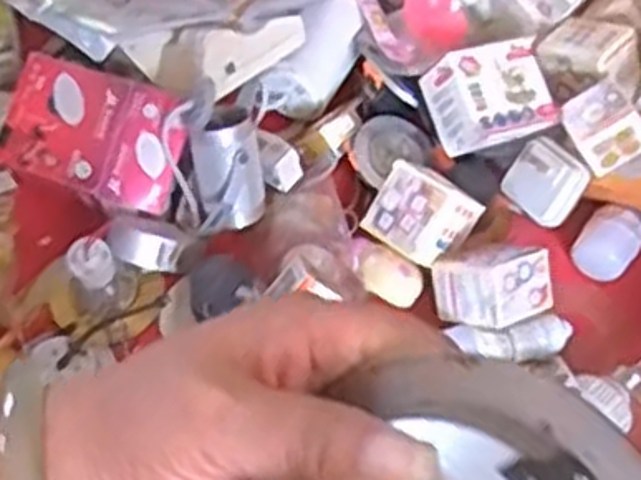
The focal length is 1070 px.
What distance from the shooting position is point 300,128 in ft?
3.313

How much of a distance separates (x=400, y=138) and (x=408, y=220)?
0.336ft

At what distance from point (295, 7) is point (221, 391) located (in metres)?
0.776

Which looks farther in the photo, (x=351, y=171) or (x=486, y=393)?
(x=351, y=171)

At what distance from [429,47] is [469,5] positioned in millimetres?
54

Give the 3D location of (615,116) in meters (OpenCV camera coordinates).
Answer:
(0.244, -0.102, 0.922)

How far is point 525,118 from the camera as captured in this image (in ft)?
3.002

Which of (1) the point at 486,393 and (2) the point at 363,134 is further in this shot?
(2) the point at 363,134

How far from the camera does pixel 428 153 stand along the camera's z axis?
987mm

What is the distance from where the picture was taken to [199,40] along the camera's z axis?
0.908 meters

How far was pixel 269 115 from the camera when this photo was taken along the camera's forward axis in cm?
100.2

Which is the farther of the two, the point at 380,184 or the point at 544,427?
the point at 380,184

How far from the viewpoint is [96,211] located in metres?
0.904

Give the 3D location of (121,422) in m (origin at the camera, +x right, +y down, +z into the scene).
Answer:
(-0.052, 0.047, 0.273)

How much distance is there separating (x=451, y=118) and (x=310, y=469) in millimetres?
689

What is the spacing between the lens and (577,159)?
0.964 m

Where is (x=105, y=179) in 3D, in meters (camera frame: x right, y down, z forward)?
(-0.183, -0.051, 0.900)

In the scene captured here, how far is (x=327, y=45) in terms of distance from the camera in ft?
3.251

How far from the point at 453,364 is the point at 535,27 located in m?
0.772

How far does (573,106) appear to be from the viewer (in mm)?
937

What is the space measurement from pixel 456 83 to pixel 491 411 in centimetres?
66.1
